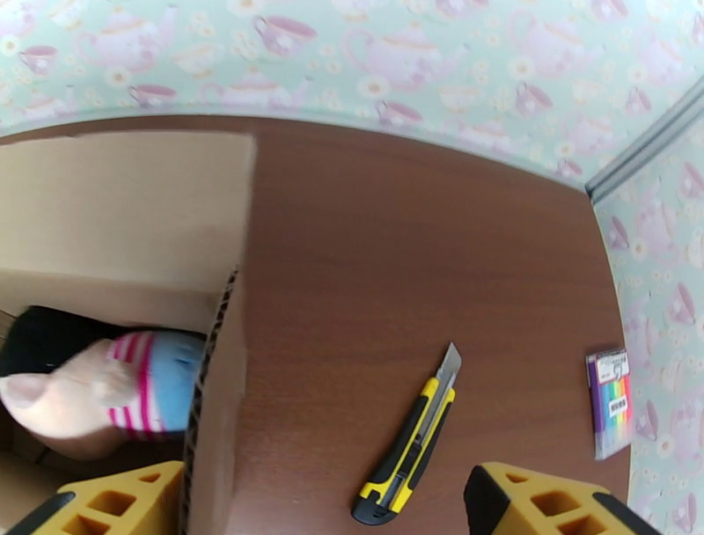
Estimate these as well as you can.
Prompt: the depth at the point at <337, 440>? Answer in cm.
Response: 29.5 centimetres

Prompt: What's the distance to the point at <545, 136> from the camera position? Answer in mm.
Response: 448 millimetres

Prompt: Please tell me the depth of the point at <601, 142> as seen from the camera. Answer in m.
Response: 0.432 metres

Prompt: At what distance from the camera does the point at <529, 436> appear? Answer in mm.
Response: 334 millimetres

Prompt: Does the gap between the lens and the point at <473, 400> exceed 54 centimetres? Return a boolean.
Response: False

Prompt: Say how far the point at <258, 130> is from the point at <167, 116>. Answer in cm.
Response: 11.6 centimetres

